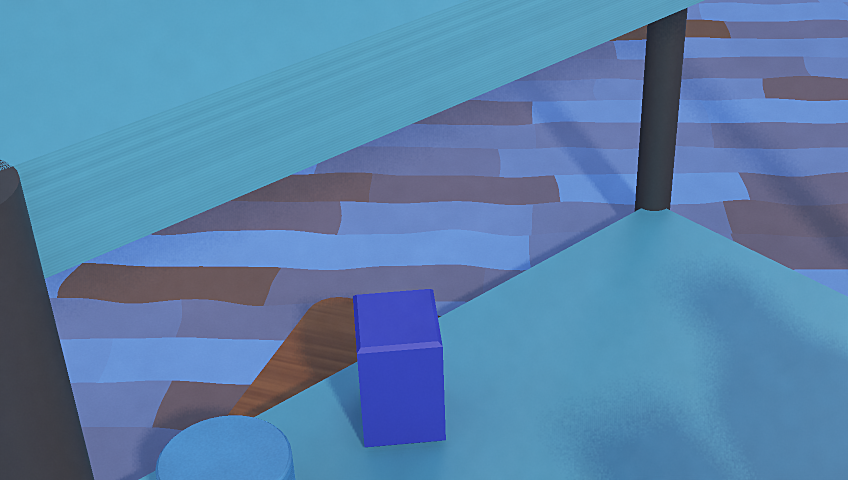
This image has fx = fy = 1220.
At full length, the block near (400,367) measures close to 2.0 inches.
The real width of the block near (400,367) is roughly 1.1 inches.
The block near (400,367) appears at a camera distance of 15.8 inches.
